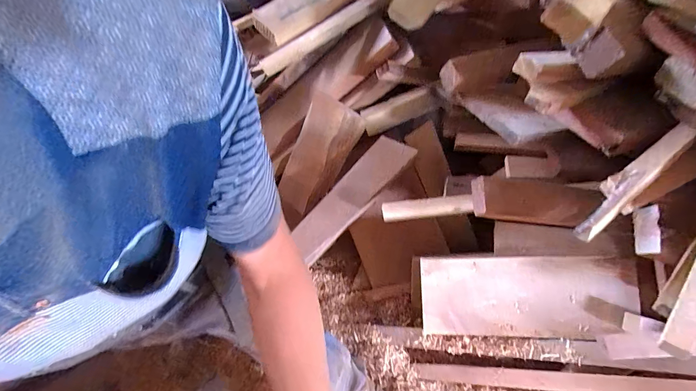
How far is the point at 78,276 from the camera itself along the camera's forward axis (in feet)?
0.81

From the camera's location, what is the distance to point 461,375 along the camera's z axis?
0.96 metres

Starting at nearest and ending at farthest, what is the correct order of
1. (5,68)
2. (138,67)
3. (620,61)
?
(5,68), (138,67), (620,61)

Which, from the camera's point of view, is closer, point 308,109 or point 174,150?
point 174,150

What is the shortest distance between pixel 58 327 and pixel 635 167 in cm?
94.3

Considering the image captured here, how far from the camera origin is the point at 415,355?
1072mm

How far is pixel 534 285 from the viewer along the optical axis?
0.91 metres

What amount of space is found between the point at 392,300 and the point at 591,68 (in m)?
0.85

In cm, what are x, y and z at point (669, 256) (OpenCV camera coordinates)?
(77.9, 14.8, 81.2)

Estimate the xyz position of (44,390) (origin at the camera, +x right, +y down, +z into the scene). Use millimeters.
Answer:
(-829, 533, 913)

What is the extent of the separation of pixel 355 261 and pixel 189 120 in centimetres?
112.0

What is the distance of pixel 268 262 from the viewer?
0.37m

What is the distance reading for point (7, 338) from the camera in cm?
24.8

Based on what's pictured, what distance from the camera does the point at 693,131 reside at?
72.6 cm

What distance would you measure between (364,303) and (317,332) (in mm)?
852

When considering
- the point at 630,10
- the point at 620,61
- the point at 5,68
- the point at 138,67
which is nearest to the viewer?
the point at 5,68

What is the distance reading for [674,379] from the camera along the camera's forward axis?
0.78m

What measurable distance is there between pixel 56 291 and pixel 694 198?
1.18 metres

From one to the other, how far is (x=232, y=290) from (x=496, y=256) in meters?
0.75

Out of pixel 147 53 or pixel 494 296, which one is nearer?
pixel 147 53

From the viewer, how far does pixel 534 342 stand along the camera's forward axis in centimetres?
89.1

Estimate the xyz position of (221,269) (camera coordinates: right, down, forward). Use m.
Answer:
(-0.192, 0.112, 0.510)
